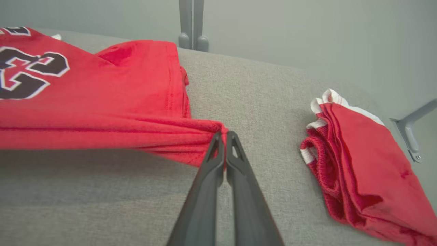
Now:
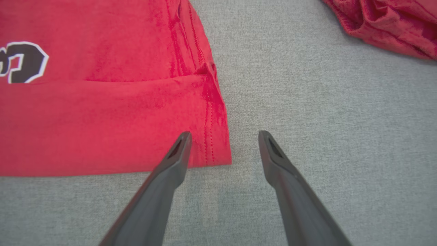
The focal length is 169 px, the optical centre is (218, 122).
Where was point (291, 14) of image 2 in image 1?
[279, 182]
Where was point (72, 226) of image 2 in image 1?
out of view
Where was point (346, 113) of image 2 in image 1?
out of view
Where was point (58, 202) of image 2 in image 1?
out of view
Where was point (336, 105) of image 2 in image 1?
out of view
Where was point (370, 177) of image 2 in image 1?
out of view
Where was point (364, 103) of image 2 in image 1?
out of view
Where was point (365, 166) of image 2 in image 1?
out of view
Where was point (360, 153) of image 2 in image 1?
out of view
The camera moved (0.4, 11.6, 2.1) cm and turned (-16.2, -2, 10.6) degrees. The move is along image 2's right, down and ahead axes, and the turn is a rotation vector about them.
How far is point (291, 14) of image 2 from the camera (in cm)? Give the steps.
Same point in image 1: (279, 182)
Lens distortion: small
With the camera's turn undone = (279, 182) rotated by (16.2, 2, -10.6) degrees = (288, 120)
Disparity in y = 120 - 14 = 106 px
Pixels from centre = 120 - 122 = -2 px
Depth = (focal length * move down - pixels from centre * move ahead) / disparity = (169 * 11.6 - (-2) * 2.1) / 106 = (1960.4 - (-4.2)) / 106 = 1964.6 / 106 = 18.5 cm
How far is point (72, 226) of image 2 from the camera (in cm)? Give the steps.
Same point in image 1: out of view, so can't triangulate
Depth ~ 12.8 cm
